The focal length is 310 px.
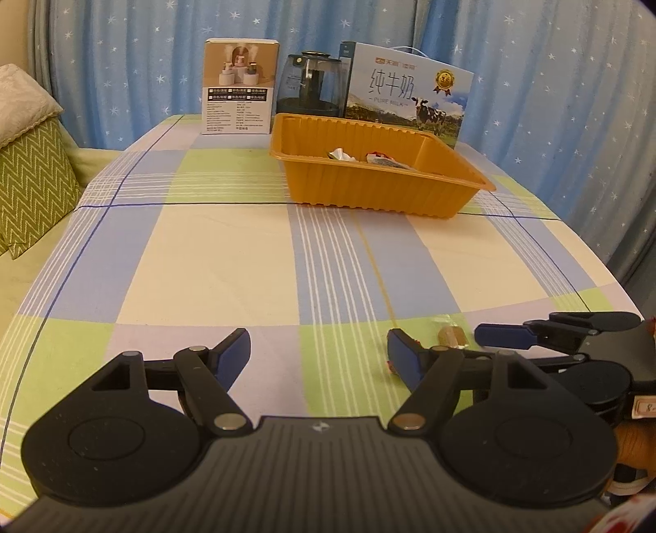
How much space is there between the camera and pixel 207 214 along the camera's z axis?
1.040 ft

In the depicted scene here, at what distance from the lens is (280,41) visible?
68.9 centimetres

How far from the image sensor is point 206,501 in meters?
0.036

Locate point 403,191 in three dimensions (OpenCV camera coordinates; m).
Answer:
(0.094, -0.077, 0.333)

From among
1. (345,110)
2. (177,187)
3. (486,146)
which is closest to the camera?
(177,187)

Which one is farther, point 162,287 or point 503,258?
point 503,258

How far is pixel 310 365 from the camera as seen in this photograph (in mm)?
199

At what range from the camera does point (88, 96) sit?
81.3 cm

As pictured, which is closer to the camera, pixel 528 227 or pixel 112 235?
pixel 112 235

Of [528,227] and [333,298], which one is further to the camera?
[528,227]

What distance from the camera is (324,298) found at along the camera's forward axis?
250 mm

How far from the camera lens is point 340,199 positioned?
0.342 meters

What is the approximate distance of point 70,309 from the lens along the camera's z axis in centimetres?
19.2

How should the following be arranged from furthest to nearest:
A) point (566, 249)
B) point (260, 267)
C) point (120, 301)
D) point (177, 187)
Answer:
point (566, 249) → point (177, 187) → point (260, 267) → point (120, 301)

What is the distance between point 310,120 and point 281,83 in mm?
140

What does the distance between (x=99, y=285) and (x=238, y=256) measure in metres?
0.135

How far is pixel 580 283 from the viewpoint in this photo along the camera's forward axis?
316 millimetres

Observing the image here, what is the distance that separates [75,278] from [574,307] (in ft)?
1.789

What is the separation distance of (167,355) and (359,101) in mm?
537

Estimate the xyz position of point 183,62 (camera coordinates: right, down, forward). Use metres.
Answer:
(-0.425, -0.617, 0.741)

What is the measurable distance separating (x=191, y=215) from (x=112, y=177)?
6.91 inches

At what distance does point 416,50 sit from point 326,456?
2.717 feet

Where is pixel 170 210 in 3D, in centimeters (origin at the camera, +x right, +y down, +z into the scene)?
(-16.9, -5.6, 31.4)
